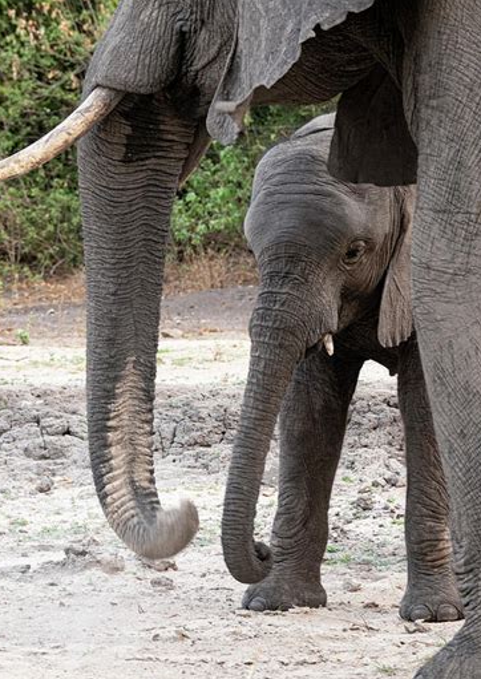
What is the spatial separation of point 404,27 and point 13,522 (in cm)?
721

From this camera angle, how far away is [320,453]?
13.3m

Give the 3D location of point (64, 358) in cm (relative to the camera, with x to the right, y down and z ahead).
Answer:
(-125, 13, 2627)

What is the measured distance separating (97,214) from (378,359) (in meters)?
2.79

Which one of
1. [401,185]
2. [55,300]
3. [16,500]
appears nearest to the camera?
[401,185]

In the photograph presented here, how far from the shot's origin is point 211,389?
21816 millimetres

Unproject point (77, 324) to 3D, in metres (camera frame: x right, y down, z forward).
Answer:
(-1.43, -0.13, 32.41)

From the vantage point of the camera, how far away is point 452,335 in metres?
9.33

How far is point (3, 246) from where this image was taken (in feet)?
137

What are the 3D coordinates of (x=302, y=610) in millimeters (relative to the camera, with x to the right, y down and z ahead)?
(219, 962, 13143)

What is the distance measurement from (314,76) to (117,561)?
4543 mm

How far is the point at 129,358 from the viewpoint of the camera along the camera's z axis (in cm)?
1095

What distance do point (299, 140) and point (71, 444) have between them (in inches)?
247

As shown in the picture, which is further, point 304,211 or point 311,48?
point 304,211

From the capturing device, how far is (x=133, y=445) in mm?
10863

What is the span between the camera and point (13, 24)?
41.9 m

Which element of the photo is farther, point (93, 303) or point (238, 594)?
point (238, 594)

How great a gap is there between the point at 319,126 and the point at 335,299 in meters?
1.08

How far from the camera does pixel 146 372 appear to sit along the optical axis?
11025 mm

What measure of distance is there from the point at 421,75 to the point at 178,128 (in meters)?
1.81

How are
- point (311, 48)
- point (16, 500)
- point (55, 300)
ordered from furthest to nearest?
1. point (55, 300)
2. point (16, 500)
3. point (311, 48)

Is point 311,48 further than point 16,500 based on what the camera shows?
No

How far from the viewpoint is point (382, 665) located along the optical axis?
11.1 m
